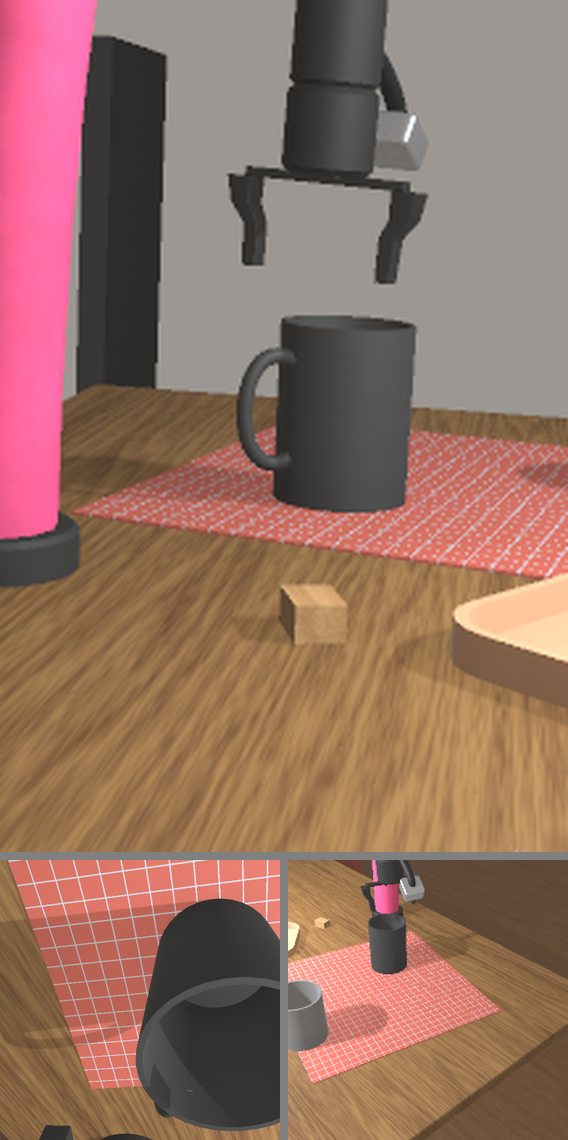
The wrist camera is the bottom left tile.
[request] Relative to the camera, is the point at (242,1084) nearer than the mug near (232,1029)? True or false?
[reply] True
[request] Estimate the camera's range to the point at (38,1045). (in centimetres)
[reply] 29.6 cm
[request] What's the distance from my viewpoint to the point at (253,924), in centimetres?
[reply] 16.7 cm
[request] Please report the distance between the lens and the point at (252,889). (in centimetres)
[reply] 20.1 cm
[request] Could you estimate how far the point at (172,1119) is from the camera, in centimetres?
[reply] 32.7 cm
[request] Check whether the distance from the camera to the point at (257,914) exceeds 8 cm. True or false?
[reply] True
